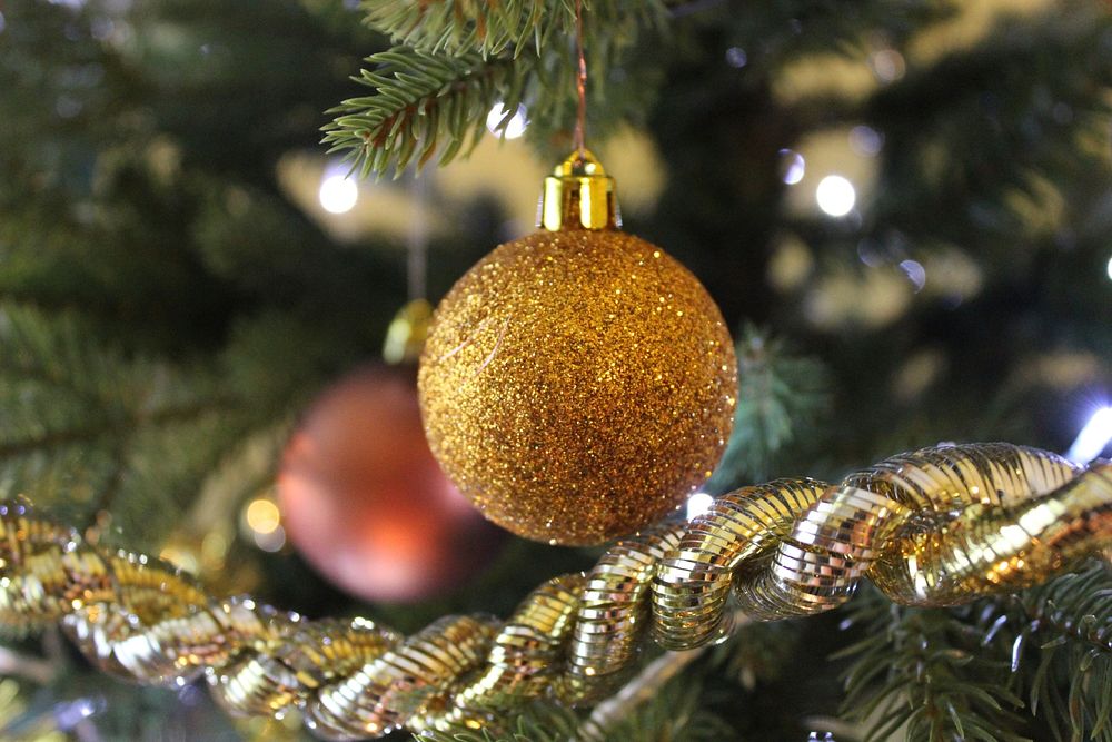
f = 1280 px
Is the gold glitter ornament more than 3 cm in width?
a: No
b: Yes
b

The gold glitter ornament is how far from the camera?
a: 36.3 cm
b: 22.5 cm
b

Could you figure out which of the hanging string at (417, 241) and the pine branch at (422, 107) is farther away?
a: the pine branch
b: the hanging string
b

